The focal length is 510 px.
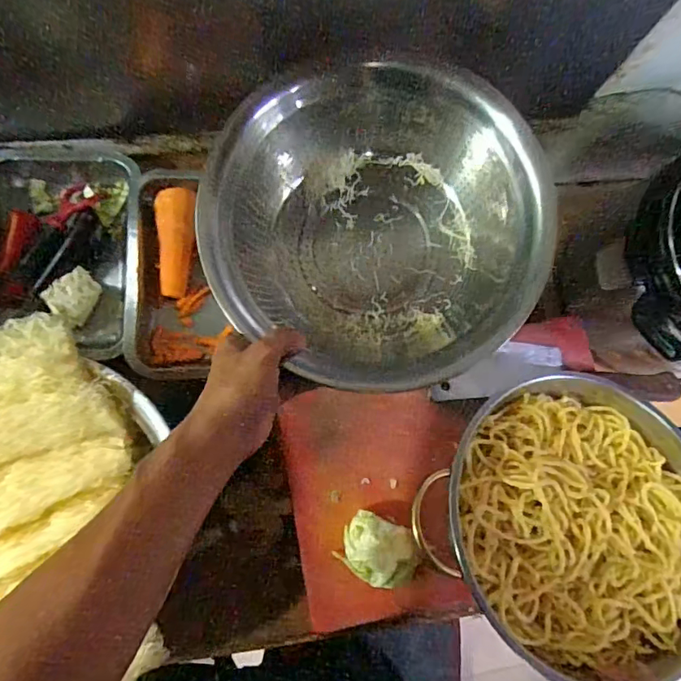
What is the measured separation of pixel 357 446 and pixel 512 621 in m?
0.235

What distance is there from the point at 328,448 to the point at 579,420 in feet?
0.923

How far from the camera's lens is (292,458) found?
602 millimetres

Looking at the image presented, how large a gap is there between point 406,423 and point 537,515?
0.174m

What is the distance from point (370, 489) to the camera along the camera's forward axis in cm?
60.9

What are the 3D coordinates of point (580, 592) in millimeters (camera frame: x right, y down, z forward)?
(233, 244, 498)

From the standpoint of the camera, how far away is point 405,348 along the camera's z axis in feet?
1.823

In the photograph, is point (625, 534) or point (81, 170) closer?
point (625, 534)

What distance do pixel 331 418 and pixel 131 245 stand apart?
31.5 cm

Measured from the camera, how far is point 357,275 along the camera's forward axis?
1.883 ft

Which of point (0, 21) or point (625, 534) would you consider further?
point (0, 21)

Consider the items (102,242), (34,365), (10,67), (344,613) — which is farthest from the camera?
(10,67)

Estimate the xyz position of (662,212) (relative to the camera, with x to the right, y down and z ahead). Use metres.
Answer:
(0.369, -0.146, 0.587)

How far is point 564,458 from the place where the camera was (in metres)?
0.549

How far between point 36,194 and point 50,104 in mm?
195

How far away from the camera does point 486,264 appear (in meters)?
0.555

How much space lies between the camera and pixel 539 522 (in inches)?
20.10

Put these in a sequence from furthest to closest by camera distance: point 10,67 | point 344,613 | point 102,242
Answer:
1. point 10,67
2. point 102,242
3. point 344,613

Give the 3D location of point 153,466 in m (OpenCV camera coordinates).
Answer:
(-0.126, 0.085, 0.346)

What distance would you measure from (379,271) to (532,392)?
216 mm

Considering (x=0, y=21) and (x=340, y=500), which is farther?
(x=0, y=21)

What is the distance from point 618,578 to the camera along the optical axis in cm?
48.9

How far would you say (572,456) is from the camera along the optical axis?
55.1cm
